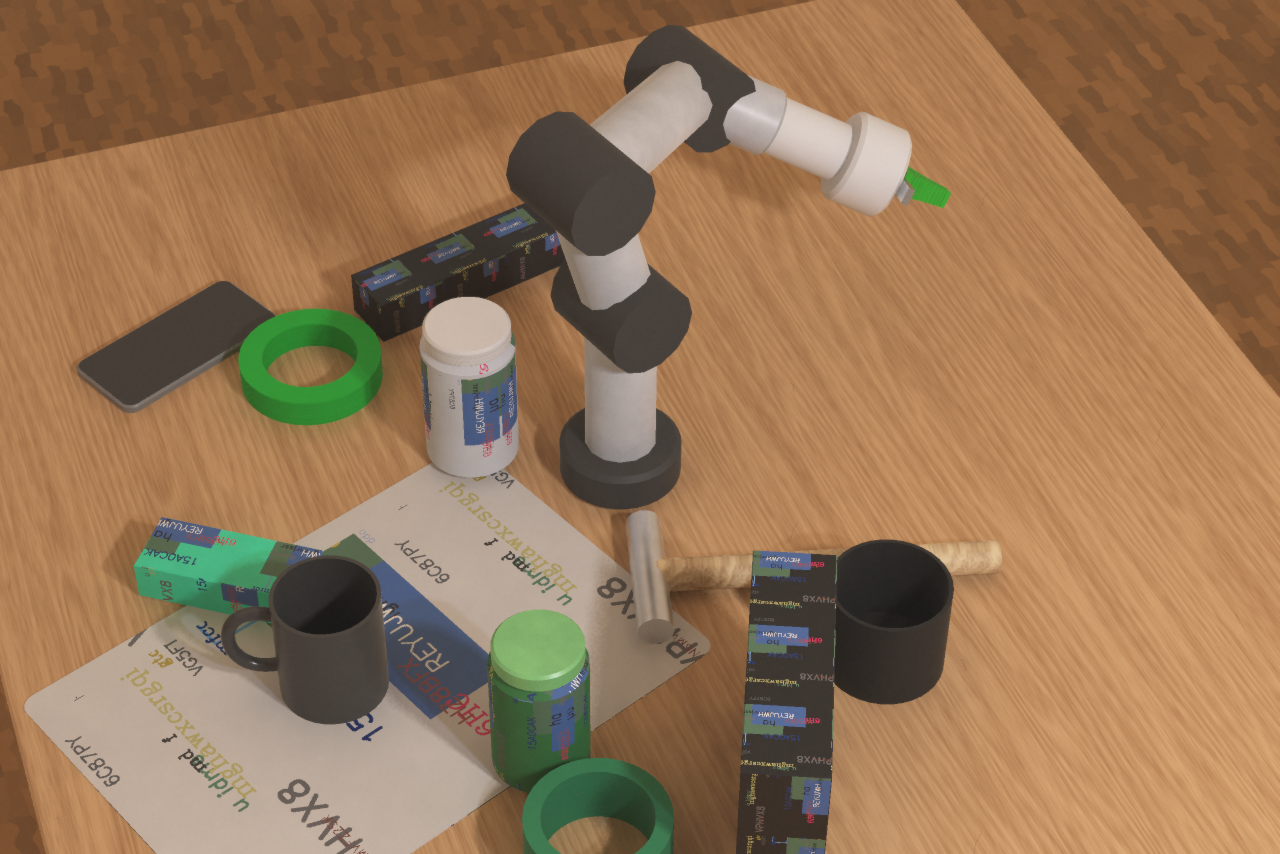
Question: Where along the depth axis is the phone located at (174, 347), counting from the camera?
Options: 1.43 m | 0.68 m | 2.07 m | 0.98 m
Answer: 2.07 m

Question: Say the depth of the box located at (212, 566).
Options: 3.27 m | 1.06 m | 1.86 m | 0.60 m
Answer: 1.86 m

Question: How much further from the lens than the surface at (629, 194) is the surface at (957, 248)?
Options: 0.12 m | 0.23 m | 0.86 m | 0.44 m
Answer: 0.44 m

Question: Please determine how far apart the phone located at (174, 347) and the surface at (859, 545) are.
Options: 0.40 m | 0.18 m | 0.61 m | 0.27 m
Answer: 0.61 m

